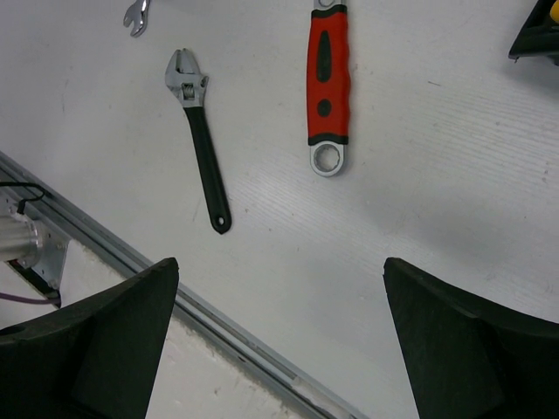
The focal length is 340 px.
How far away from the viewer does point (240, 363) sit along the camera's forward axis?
0.35m

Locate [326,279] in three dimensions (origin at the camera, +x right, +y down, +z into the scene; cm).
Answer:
(3.7, 5.9, 30.1)

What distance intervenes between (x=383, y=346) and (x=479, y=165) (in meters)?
0.16

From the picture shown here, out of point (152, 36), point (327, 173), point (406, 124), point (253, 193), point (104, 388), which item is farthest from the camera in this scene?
point (152, 36)

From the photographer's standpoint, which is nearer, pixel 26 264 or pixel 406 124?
pixel 406 124

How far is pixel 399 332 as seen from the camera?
0.427 ft

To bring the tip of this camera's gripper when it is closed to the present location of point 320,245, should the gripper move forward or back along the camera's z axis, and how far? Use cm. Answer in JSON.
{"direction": "forward", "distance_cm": 15.3}

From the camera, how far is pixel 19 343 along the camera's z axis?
0.205ft

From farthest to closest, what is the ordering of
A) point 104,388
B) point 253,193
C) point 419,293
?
1. point 253,193
2. point 419,293
3. point 104,388

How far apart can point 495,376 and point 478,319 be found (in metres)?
0.01

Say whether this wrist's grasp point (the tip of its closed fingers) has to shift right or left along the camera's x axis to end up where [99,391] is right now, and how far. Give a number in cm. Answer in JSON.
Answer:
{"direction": "left", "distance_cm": 4.5}

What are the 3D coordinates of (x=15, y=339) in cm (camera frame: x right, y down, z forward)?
(-5.2, 2.5, 6.6)

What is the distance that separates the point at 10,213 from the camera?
1.660 feet

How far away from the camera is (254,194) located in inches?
12.92

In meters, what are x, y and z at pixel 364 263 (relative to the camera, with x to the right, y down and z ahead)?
(0.067, 0.042, 0.284)

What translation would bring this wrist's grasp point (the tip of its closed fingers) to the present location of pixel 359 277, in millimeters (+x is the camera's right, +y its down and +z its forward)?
(65, 31, 139)

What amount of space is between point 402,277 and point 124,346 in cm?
9.5

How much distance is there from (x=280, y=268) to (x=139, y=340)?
217 mm

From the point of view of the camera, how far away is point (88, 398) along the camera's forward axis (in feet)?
0.27

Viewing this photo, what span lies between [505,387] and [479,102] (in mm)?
221

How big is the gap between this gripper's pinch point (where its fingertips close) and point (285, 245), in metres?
0.17

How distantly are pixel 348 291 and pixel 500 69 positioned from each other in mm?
198

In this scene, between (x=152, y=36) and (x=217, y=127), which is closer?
(x=217, y=127)

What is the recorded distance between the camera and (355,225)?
0.28 m

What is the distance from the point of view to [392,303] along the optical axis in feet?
0.45

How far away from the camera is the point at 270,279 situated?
32.9 centimetres
